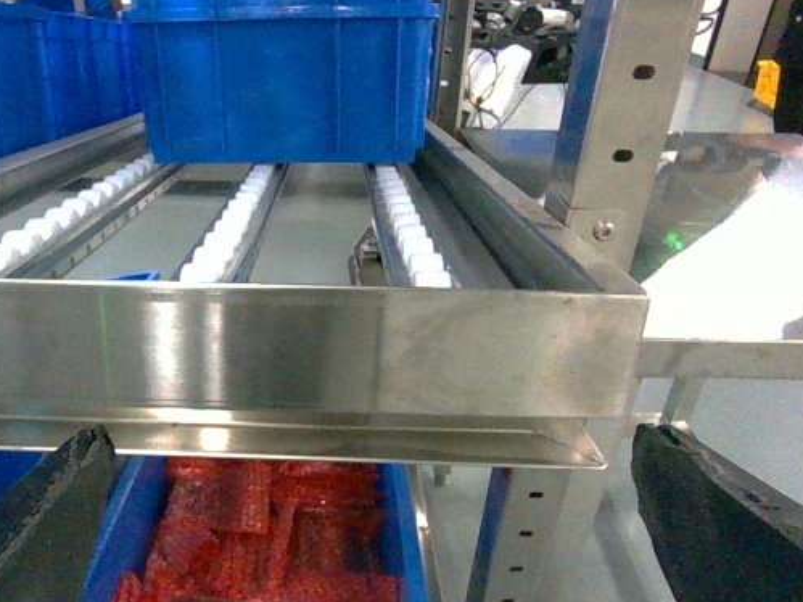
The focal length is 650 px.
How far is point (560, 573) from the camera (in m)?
0.663
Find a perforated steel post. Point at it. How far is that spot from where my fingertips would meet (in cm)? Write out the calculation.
Where the fingertips would meet: at (366, 451), depth ≈ 10.1 cm
Perforated steel post: at (621, 86), depth ≈ 38.9 cm
Ahead = object depth - fingertip depth = 38.9 - 10.1 = 28.8 cm
Right of the fingertips ≈ 18.1 cm
Down from the fingertips ≈ -15.6 cm
Straight-line distance = √(ahead² + right² + down²) = √(28.8² + 18.1² + (-15.6)²) = 37.4 cm
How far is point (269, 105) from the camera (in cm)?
74.8
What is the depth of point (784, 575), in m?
0.072
